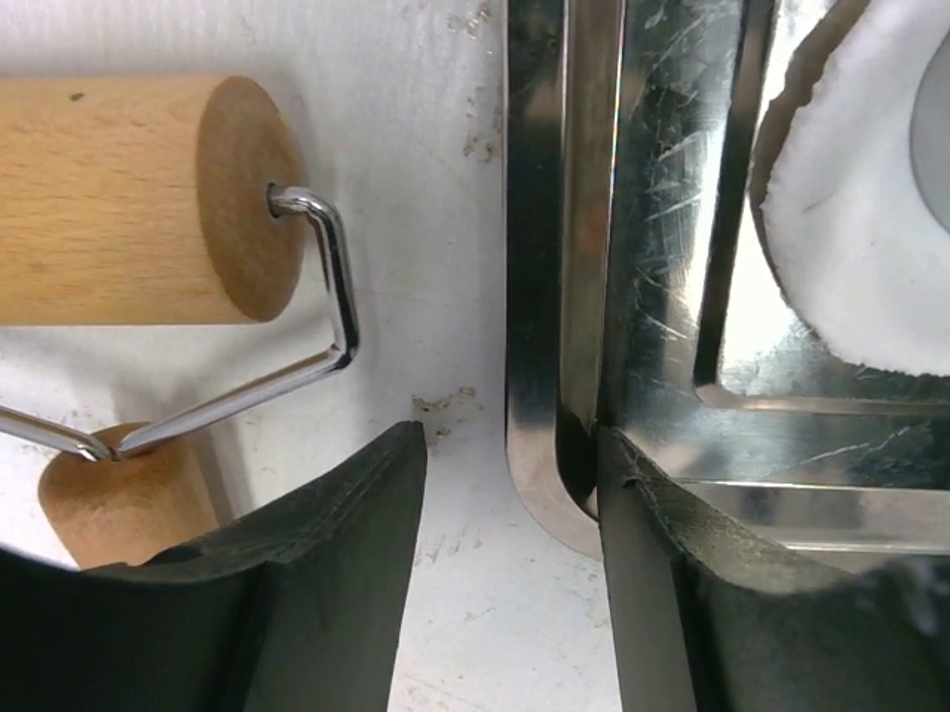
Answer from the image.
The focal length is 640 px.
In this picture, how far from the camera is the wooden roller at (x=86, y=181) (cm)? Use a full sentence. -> The distance from the camera to the wooden roller at (x=86, y=181) is 8.9cm.
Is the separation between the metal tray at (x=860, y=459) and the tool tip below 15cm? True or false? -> True.
